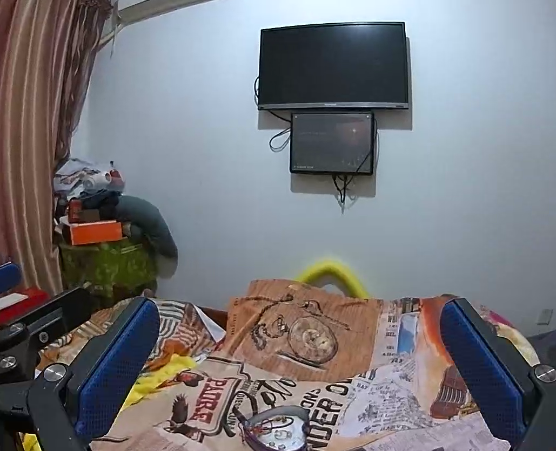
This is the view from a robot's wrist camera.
What's the z-distance of the surface at (518, 306) from the camera? Around 1.38 m
between the surface at (146, 292) and the surface at (550, 170) which is further from camera The surface at (146, 292)
From where this photo was taken, how far away is the surface at (368, 359)? Around 0.76 m
Of the two, the surface at (548, 200) and the surface at (495, 374), which one is farther back? The surface at (548, 200)
Straight-line distance, the surface at (518, 306) to the surface at (95, 80)? Around 3.03 m
Is the surface at (95, 80) less than 3 m away from where the picture was taken? Yes or no? Yes
